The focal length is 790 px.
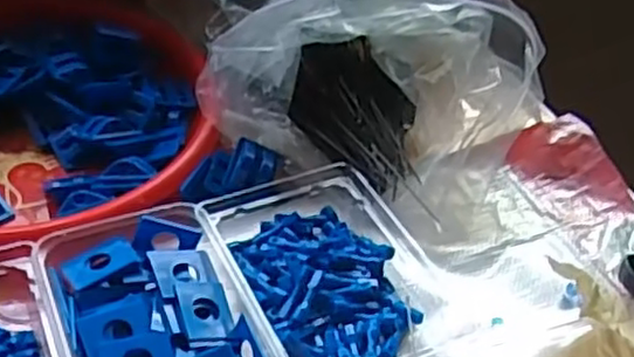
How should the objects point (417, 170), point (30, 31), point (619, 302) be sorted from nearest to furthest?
point (619, 302) → point (417, 170) → point (30, 31)

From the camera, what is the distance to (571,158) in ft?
2.08

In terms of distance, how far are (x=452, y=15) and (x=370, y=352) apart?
273 mm

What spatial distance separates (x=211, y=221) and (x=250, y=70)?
0.455 feet

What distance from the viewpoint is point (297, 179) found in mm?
585

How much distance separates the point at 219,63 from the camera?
585 millimetres

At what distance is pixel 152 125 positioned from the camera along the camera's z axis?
62.3 cm

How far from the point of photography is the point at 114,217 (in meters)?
0.51

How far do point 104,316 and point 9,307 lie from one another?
80 mm

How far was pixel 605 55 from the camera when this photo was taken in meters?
1.51

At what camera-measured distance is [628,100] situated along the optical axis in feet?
4.92

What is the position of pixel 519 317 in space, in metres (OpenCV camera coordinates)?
(0.136, 0.093, 0.524)

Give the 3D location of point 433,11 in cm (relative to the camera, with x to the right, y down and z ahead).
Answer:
(8.7, -12.4, 60.4)

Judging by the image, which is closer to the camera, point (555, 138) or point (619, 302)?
point (619, 302)

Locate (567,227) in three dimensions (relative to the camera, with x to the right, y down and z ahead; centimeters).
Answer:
(18.6, 3.7, 58.9)

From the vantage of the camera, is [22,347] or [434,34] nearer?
[22,347]

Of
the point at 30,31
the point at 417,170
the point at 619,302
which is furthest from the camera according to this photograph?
the point at 30,31

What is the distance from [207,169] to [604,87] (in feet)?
3.78

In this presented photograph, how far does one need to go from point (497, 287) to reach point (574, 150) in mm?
157

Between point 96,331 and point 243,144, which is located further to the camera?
point 243,144

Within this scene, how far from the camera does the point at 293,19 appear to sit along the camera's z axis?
0.60m

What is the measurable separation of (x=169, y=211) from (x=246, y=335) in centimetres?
10.5

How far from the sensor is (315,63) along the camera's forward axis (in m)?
0.64
